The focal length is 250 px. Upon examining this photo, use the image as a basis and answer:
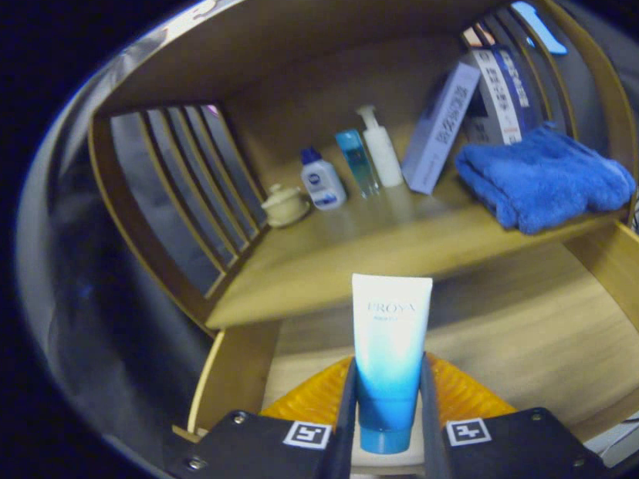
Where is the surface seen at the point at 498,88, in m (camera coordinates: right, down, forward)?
(0.222, -0.263, 0.228)

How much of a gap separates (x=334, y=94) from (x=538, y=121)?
369 mm

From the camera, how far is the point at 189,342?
60.0 centimetres

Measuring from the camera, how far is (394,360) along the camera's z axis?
109mm

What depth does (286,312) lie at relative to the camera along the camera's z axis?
9.79 inches

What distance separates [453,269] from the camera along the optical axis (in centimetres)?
19.5

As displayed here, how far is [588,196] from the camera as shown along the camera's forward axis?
12.5cm

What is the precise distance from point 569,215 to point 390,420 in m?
0.242

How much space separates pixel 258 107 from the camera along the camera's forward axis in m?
0.461

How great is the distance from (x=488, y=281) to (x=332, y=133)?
0.422 m

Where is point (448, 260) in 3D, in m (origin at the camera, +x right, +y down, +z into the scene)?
(0.116, 0.021, 0.208)

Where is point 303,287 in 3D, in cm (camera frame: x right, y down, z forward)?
(-1.9, 5.9, 27.3)

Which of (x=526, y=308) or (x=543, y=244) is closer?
(x=543, y=244)

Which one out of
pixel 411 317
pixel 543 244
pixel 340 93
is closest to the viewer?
pixel 411 317

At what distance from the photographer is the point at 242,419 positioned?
0.210 feet

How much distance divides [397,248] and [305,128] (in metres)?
0.367

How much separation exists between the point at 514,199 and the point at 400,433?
9.00 inches

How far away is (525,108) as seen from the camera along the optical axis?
227mm

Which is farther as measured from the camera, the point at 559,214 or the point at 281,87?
the point at 281,87

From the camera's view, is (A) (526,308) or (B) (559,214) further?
(A) (526,308)

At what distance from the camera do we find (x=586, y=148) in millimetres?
148

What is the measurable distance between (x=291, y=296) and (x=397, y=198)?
0.248 meters

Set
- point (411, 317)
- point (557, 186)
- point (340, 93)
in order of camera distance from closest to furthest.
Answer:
point (411, 317) → point (557, 186) → point (340, 93)
